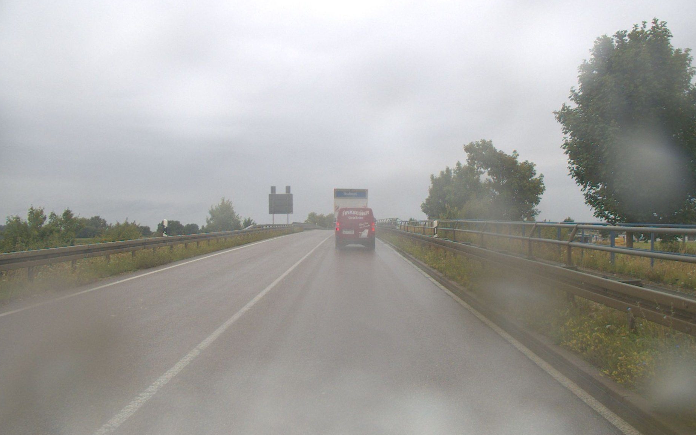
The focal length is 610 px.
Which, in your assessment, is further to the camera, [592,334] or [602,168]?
[602,168]

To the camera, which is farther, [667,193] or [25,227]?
[25,227]

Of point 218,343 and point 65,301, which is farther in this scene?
point 65,301

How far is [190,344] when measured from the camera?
283 inches

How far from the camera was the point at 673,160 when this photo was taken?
18113 mm

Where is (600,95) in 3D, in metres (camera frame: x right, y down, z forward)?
(8.13, -3.72, 19.45)

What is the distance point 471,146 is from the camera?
38.3m

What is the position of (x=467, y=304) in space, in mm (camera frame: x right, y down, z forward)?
(2078, 1447, 10589)

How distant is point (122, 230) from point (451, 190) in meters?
30.8

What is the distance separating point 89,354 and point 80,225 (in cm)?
2086

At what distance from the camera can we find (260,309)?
989 cm

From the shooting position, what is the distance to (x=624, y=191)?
18763 mm

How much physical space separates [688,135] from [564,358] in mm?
16695

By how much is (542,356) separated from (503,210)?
1253 inches

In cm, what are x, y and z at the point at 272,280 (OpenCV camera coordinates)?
(-175, 140, 1421)

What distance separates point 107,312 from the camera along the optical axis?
9.50 m

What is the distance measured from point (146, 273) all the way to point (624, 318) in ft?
39.7

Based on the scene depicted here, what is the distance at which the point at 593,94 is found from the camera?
64.1 ft

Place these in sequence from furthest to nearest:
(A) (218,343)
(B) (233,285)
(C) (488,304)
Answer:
(B) (233,285) > (C) (488,304) > (A) (218,343)

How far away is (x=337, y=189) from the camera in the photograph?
45443 mm

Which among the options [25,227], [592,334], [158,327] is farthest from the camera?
[25,227]

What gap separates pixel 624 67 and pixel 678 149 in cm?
293

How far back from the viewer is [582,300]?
29.3 ft
